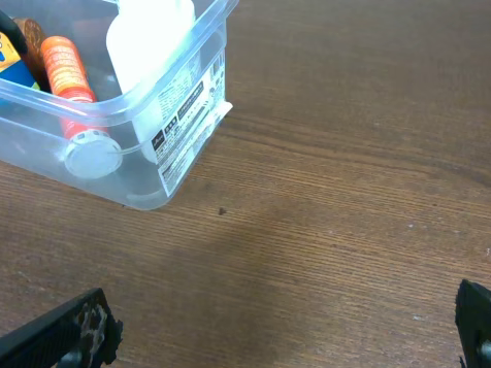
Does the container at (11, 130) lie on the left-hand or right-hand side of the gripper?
Confirmed: left.
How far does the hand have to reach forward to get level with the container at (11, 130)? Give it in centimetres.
Approximately 10.6 cm.
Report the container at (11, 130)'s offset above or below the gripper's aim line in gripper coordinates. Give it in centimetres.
Shift 2.2 cm up.
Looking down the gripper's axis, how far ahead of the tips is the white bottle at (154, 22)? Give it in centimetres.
11.4 cm in the pointing direction.
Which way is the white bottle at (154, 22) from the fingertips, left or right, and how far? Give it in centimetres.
From here, 5.9 cm left.
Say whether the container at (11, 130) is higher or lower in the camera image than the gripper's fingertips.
In the camera image, the container at (11, 130) appears higher than the gripper's fingertips.
